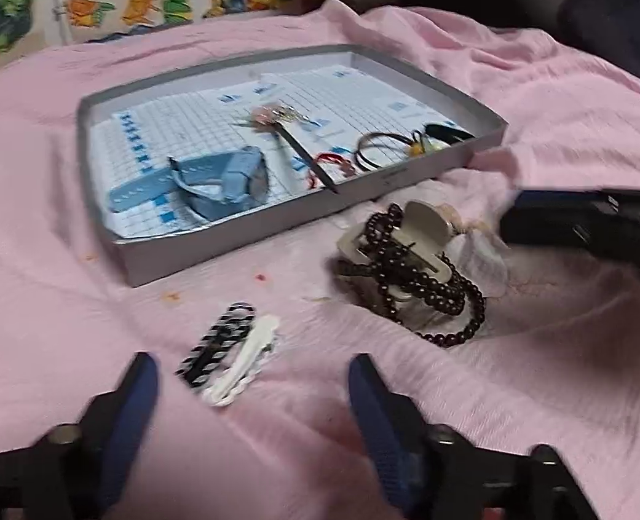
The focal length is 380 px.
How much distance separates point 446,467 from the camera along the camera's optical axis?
66mm

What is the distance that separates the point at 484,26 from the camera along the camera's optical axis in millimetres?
470

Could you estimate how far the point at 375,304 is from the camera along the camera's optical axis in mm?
182

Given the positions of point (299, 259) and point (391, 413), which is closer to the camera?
point (391, 413)

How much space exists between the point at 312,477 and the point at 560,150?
0.33 m

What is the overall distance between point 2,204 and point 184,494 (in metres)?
0.22

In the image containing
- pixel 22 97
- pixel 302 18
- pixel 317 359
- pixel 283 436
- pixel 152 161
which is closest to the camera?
pixel 283 436

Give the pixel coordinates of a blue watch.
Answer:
(210, 187)

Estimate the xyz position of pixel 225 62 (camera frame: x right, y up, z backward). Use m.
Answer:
(-0.098, 0.225, -0.378)

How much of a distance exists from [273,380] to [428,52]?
45.0 cm

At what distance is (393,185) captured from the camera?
0.873 feet

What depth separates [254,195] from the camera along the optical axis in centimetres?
22.2

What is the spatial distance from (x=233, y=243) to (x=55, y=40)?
72.1 cm

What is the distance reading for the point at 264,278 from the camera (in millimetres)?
203

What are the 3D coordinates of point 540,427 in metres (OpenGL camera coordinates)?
(0.082, -0.058, -0.110)

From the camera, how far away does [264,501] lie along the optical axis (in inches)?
3.80

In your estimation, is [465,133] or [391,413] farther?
[465,133]

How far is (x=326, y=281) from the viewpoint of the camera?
0.21 metres
